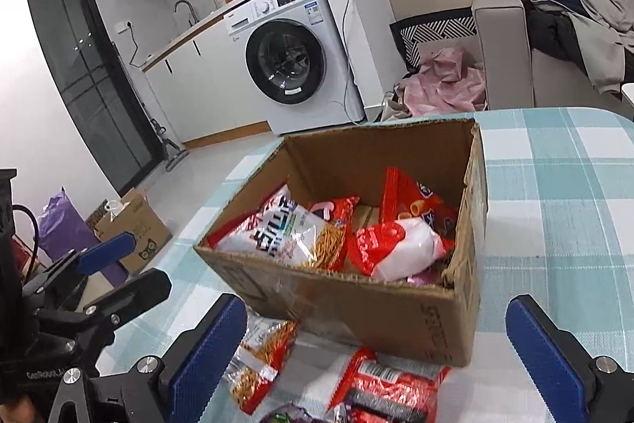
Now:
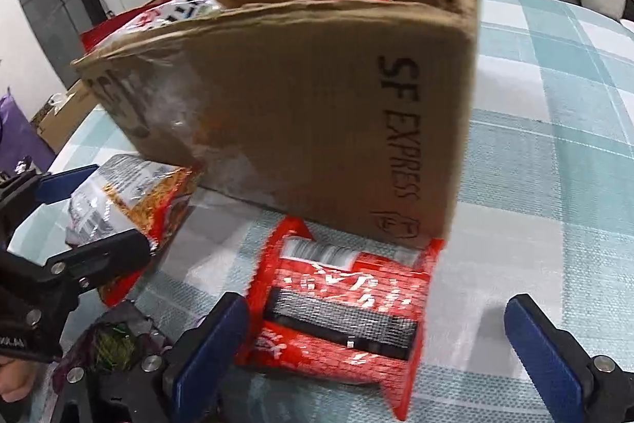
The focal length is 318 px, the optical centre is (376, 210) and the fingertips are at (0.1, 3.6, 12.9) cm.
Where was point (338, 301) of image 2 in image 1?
[388, 398]
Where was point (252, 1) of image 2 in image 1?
[319, 190]
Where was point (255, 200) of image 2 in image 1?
[347, 342]
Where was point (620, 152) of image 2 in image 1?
[602, 264]
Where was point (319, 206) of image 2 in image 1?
[385, 345]
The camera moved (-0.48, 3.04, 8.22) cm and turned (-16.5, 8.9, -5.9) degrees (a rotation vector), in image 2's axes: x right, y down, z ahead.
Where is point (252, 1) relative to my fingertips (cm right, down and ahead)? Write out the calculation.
In image 1: (319, 190)
Lens distortion: too large to triangulate
Depth by eye ≈ 18.5 cm
Right of the camera ≈ -9.2 cm
Down from the camera ≈ -15.5 cm
Offset = (right, down, depth) - fingertips = (-9.2, -15.5, 18.5) - (0.1, 3.6, 12.9) = (-9.3, -19.1, 5.6) cm
Between the fingers? no
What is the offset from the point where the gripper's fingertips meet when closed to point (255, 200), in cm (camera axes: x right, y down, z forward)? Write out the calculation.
In image 1: (347, 342)
Lens distortion: too large to triangulate
Depth by eye ≈ 13.3 cm
Right of the camera ≈ -5.3 cm
Down from the camera ≈ -0.4 cm
Offset = (right, down, depth) - fingertips = (-5.3, -0.4, 13.3) - (0.1, 3.6, 12.9) = (-5.4, -4.0, 0.4) cm
Between the fingers? no
